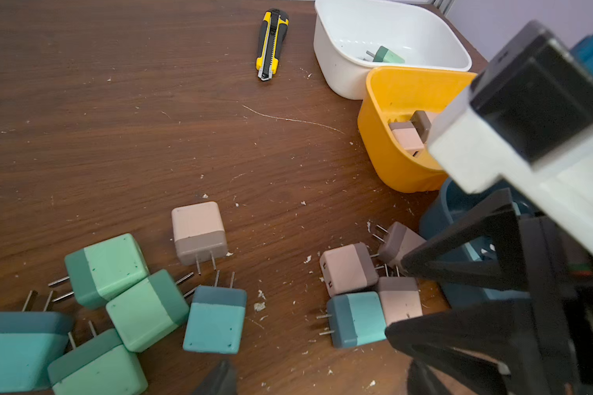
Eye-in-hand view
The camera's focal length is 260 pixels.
If grasping right here misses the teal-blue plug near <20, 341>, should the retry be further to the left or right in the camera view?
Answer:
left
If air were blown at the yellow bin near <404, 90> from the photo's middle outward, which way would the yellow bin near <404, 90> be pushed, left or right?
Answer:
right
